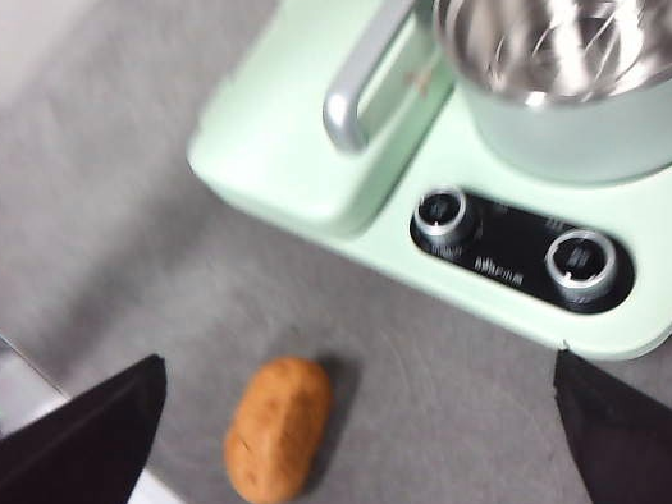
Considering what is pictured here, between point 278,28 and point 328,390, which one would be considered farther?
point 278,28

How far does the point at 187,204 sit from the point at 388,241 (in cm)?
25.2

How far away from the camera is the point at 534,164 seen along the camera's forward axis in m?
0.33

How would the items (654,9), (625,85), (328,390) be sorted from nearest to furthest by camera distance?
(625,85)
(654,9)
(328,390)

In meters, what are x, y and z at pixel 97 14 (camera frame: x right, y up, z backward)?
(-0.320, 0.320, -0.784)

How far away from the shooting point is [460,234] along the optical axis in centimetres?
33.9

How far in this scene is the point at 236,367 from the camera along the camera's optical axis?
1.479 feet

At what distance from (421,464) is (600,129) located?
0.731 ft

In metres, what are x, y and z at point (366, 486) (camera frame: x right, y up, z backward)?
(0.020, -0.148, -0.370)

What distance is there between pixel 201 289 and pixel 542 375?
11.23 inches

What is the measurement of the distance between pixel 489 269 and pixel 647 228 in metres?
0.09

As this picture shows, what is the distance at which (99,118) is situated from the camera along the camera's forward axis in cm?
67.2

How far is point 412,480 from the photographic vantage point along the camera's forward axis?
35.9 cm

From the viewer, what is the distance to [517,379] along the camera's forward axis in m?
0.35

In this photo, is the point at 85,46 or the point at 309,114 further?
the point at 85,46

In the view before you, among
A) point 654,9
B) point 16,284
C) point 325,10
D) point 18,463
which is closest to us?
point 18,463

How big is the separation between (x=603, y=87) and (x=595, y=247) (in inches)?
3.27

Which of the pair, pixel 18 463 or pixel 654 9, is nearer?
pixel 18 463

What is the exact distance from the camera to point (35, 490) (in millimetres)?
84

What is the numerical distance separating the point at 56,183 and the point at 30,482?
640 millimetres

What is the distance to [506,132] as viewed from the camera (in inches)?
12.50

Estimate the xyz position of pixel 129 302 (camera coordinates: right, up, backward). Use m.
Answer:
(-0.184, -0.045, -0.528)

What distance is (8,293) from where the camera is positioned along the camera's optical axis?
609 mm
